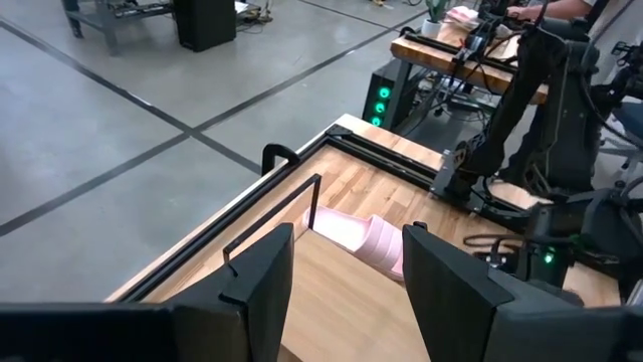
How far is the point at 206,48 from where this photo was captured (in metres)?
3.43

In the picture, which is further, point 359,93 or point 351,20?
point 351,20

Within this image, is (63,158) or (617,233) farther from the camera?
(63,158)

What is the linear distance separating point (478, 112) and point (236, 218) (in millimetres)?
2645

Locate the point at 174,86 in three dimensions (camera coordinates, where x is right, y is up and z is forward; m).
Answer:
(-1.287, 0.835, 2.793)

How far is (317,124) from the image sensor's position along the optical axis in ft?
8.59

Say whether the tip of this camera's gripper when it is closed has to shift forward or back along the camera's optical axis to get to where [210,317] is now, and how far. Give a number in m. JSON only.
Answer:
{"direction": "back", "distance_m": 0.059}

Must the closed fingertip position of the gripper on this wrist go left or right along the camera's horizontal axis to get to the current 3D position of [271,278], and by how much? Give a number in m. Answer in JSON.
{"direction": "left", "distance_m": 0.023}

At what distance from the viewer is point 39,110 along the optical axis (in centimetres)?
231.0

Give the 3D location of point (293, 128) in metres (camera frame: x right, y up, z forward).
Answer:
(-0.230, 0.433, 2.539)

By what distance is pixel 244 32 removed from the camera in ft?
12.91

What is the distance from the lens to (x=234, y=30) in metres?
3.63

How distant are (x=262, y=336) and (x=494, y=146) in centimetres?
71.2

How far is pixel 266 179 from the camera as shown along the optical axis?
2.467ft

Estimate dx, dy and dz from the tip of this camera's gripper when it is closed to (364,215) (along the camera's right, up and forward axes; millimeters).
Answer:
(81, -52, 620)

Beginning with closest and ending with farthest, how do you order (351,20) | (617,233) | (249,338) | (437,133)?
(249,338) < (617,233) < (437,133) < (351,20)

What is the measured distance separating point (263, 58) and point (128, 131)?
1.69 m

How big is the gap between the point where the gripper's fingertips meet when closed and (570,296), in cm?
42.9

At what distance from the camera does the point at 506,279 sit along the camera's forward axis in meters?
0.07

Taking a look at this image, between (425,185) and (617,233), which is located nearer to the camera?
(617,233)

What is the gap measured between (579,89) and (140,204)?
1.94 m

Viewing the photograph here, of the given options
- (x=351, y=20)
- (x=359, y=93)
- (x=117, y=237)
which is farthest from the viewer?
(x=351, y=20)

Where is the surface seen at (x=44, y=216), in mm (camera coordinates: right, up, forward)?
(-1440, -170, 1662)

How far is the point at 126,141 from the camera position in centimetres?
218.3

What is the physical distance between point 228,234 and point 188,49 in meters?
3.37

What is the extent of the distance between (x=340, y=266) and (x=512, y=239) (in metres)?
0.44

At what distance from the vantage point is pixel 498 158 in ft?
2.24
